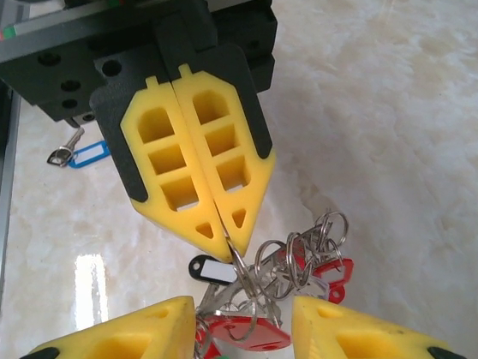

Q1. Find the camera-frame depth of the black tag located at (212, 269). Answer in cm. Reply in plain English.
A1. In this image, the depth of the black tag located at (212, 269) is roughly 27.4 cm.

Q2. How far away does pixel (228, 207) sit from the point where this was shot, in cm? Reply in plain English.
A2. Seen from the camera, pixel (228, 207) lies at a depth of 11.2 cm.

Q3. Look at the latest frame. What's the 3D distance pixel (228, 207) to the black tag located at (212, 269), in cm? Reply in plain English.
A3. The distance from pixel (228, 207) to the black tag located at (212, 269) is 17.5 cm.

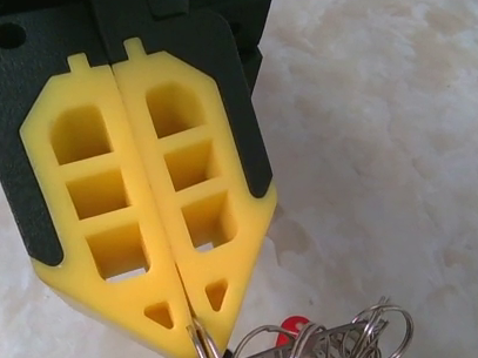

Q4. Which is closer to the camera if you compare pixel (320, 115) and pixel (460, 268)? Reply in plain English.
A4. Of pixel (320, 115) and pixel (460, 268), the one in front from the camera's view is pixel (460, 268).

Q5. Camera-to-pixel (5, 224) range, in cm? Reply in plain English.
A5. Pixel (5, 224) appears at a camera distance of 29.9 cm.

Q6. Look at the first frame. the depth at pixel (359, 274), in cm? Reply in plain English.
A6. The camera is separated from pixel (359, 274) by 26.8 cm.

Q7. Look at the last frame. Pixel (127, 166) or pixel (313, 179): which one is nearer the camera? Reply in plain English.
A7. Of pixel (127, 166) and pixel (313, 179), the one in front from the camera's view is pixel (127, 166).

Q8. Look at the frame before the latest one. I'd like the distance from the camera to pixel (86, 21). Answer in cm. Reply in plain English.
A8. Pixel (86, 21) is at a depth of 10.7 cm.

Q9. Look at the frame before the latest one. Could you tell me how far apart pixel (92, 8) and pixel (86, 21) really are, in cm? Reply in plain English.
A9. In the real scene, pixel (92, 8) and pixel (86, 21) are separated by 0.6 cm, point to point.

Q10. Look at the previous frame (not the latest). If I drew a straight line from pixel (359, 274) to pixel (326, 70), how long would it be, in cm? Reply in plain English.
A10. A string stretched from pixel (359, 274) to pixel (326, 70) would measure 24.6 cm.

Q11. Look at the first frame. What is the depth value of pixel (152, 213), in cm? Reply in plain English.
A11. Measured from the camera, pixel (152, 213) is 10.8 cm away.

